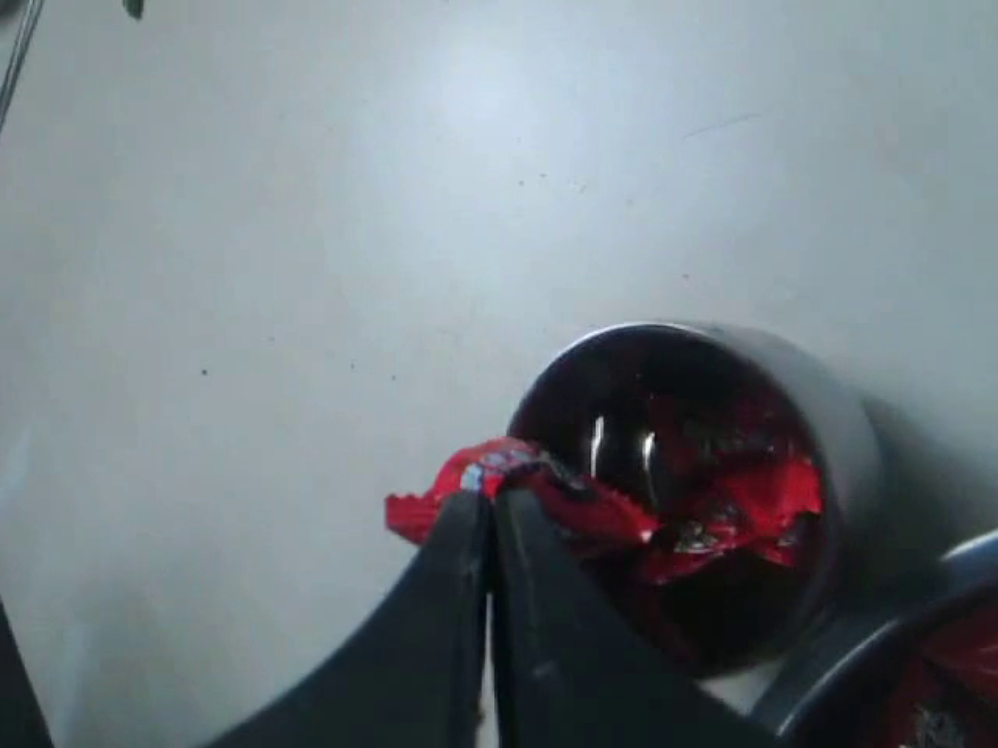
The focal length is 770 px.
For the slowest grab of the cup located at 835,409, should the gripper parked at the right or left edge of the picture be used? left
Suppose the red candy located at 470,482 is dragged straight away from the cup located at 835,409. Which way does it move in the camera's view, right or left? left
